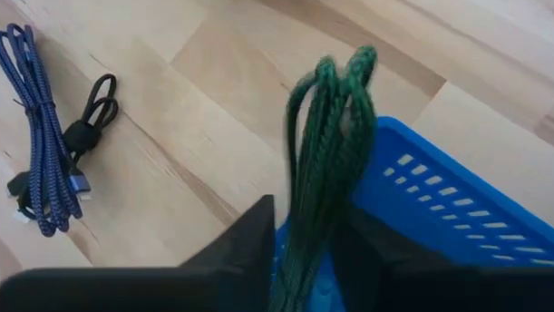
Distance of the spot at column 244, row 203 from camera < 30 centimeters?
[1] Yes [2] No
1
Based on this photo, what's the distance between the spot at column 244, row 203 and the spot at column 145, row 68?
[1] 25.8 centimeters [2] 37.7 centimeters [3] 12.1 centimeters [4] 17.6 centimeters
3
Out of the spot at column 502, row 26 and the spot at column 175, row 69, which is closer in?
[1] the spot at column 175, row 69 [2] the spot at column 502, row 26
2
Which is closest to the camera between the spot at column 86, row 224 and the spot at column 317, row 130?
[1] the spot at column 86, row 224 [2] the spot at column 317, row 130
2
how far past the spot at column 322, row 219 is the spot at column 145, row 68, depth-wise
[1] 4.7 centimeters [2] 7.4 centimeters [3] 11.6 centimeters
3
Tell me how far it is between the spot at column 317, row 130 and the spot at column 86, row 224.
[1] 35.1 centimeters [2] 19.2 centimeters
2
